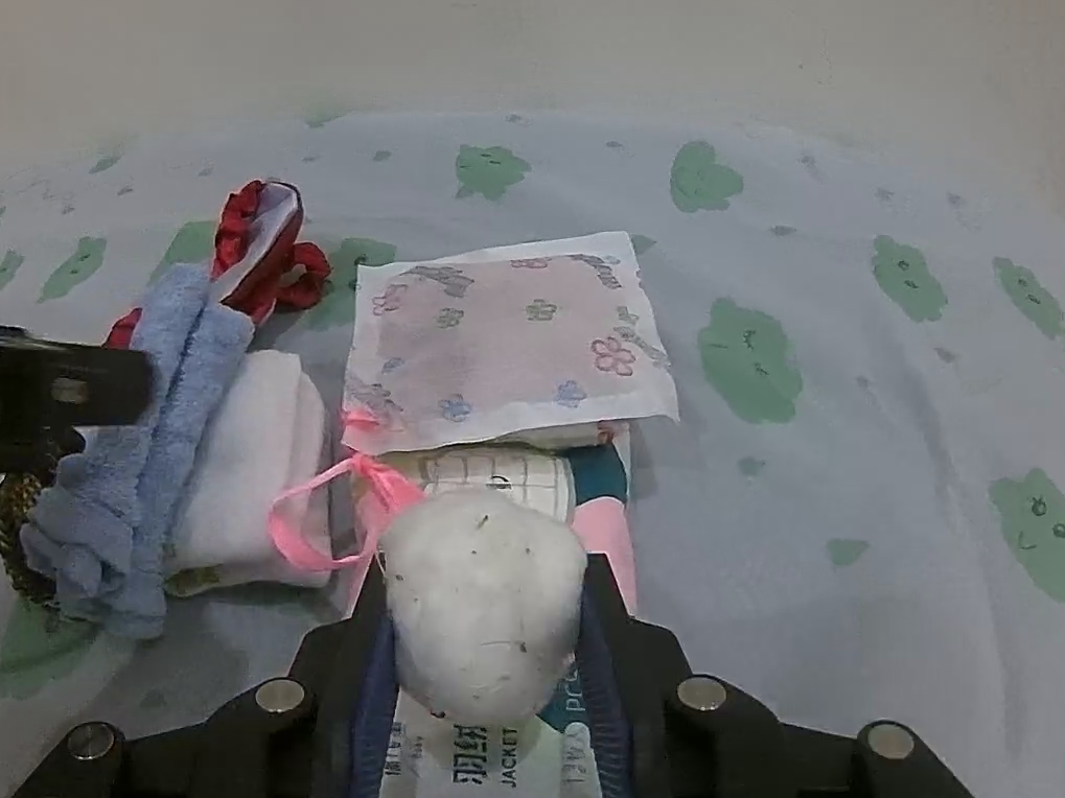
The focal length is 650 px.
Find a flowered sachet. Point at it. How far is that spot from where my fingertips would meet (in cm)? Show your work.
Where the fingertips would meet: at (495, 585), depth ~ 12.9 cm
Flowered sachet: at (510, 347), depth ~ 19.1 cm
Ahead = object depth - fingertip depth = 19.1 - 12.9 = 6.2 cm
Right of the fingertips ~ 0.5 cm
Down from the fingertips ~ -5.5 cm
Distance = sqrt(ahead**2 + right**2 + down**2) = sqrt(6.2**2 + 0.5**2 + (-5.5)**2) = 8.3 cm
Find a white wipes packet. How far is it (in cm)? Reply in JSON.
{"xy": [494, 785], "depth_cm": 13.2}
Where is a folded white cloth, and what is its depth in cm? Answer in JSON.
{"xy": [259, 472], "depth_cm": 18.4}
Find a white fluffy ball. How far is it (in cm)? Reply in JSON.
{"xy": [484, 608], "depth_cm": 9.9}
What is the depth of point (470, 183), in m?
0.36
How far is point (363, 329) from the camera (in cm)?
21.4
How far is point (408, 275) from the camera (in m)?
0.22
